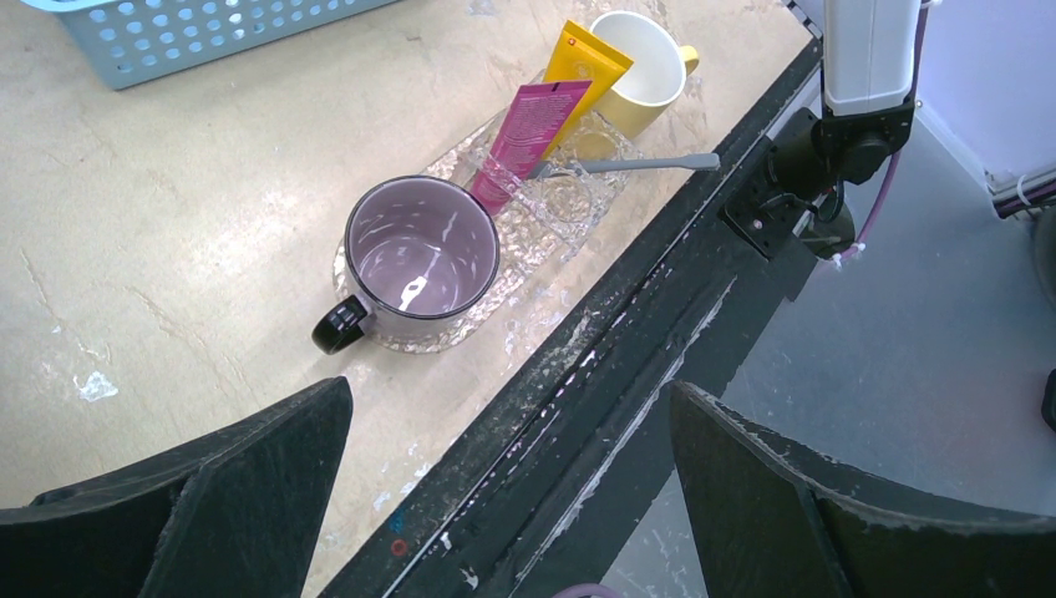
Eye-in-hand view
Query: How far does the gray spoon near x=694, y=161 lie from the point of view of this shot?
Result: Around 14 inches.
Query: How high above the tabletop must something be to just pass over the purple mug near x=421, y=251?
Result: Around 3 inches.
